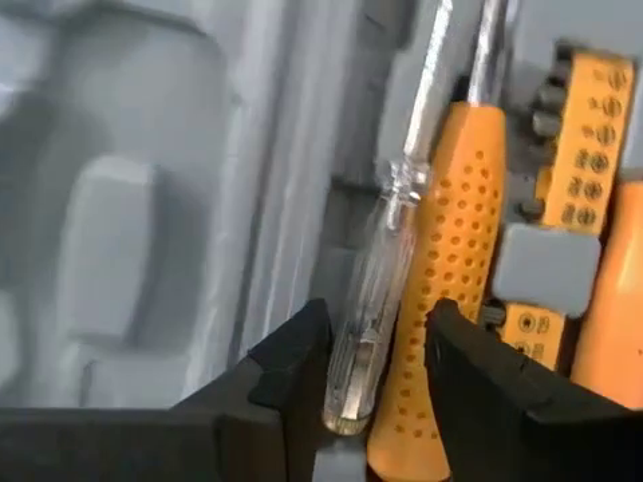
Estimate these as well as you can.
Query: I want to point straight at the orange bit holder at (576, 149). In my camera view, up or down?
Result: Up, in its own frame.
